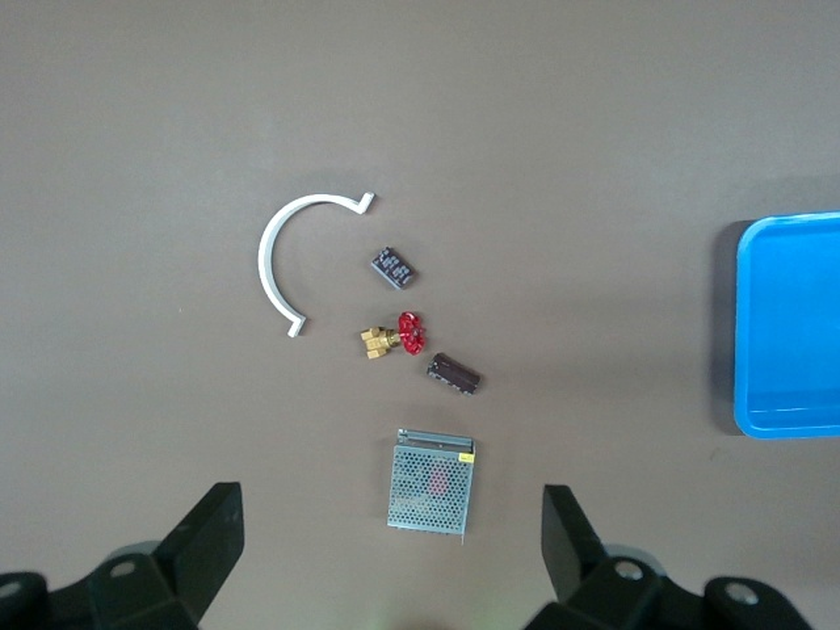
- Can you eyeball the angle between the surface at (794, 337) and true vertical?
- 89 degrees.
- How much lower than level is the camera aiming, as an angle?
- 81 degrees.
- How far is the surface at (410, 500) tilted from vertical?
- 86 degrees.
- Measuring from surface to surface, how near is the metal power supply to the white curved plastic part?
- 0.175 m.
